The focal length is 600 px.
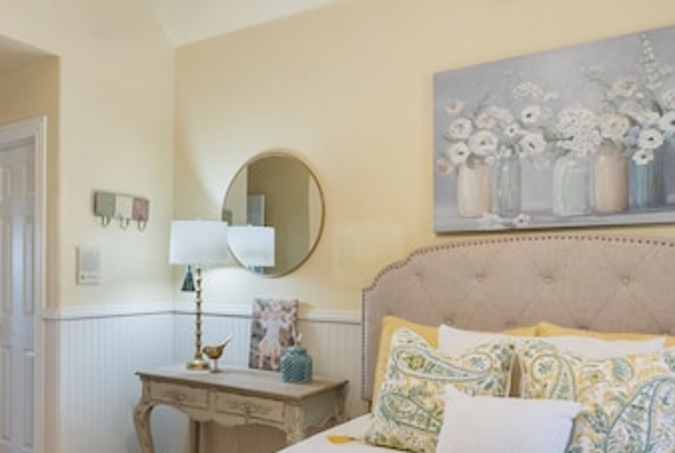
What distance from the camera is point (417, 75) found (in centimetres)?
293

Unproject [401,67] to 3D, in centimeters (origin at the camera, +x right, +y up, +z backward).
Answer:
(29, 75, -298)

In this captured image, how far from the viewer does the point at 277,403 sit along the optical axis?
2650mm

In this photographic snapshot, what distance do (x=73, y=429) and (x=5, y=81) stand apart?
1.96 m

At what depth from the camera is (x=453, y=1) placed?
287 centimetres

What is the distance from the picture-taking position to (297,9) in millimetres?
3252

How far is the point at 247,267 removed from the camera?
334cm

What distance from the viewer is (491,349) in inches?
81.1

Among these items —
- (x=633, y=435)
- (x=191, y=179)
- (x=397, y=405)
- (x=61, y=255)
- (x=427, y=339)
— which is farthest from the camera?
(x=191, y=179)

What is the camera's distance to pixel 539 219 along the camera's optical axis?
2.60 m

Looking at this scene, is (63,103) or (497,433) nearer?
(497,433)

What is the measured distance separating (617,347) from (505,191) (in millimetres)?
858

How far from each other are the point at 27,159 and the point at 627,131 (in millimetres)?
3004

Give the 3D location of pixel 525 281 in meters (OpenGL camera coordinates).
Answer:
(0.75, -0.23, -2.51)

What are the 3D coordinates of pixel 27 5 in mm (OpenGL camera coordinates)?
(-1510, 1067, -2864)

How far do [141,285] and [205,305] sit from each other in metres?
0.39

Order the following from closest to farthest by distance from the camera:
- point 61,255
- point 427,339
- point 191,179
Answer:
1. point 427,339
2. point 61,255
3. point 191,179

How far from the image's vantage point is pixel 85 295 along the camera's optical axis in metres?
3.10

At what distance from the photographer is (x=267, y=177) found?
3.31 metres

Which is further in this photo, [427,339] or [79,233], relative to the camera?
[79,233]

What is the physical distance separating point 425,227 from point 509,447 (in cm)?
132

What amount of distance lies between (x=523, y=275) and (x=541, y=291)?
93 millimetres

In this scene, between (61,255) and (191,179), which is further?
(191,179)
